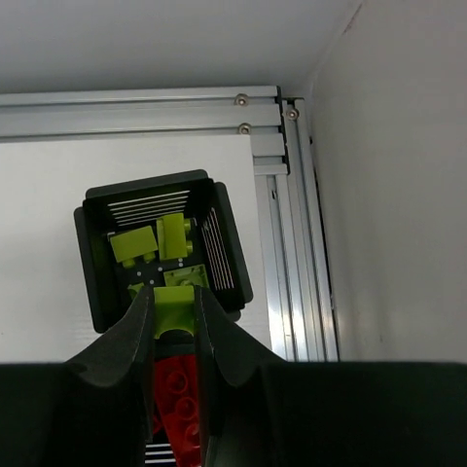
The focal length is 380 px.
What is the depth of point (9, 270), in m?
0.299
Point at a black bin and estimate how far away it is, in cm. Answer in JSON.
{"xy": [112, 208], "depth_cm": 23.1}
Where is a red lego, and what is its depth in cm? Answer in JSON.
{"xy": [174, 374], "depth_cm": 22.9}
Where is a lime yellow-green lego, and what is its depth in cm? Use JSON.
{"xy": [172, 301], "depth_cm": 13.0}
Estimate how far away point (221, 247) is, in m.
0.231
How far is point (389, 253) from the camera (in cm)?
27.2
